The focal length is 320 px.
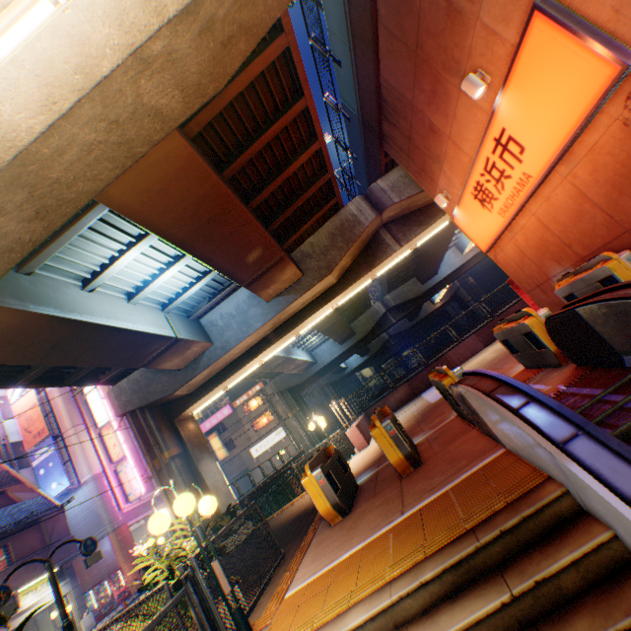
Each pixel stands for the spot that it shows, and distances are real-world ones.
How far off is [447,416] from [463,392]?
4.48 m

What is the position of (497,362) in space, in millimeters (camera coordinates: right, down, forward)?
(6198, 1596, 10750)

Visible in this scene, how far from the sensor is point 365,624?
121 inches

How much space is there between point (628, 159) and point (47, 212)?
9.33 meters

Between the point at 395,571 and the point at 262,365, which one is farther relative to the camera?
the point at 262,365

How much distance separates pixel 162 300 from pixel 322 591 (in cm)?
1136

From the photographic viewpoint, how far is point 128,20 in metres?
3.37

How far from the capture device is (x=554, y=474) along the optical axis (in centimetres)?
295

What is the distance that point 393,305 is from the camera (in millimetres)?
35219

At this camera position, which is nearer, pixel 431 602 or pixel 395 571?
pixel 431 602

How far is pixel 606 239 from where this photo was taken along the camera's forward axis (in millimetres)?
6320

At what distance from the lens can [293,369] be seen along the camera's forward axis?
31531 millimetres

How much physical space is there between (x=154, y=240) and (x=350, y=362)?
177 ft

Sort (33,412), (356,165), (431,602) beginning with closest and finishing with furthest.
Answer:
(431,602), (356,165), (33,412)

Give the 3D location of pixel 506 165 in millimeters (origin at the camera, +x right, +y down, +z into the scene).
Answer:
(4278, -3371, 7074)

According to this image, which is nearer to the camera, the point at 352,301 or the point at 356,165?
the point at 356,165

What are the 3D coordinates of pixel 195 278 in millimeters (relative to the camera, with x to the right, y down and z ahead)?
(-4900, -1512, 12906)

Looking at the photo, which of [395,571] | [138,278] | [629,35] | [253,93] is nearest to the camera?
[395,571]

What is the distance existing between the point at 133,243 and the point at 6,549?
74.3 ft

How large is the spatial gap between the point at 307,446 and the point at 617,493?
158 feet

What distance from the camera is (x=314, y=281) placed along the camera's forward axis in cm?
1444

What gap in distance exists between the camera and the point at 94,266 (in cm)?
941

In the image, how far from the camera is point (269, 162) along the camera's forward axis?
1041 cm
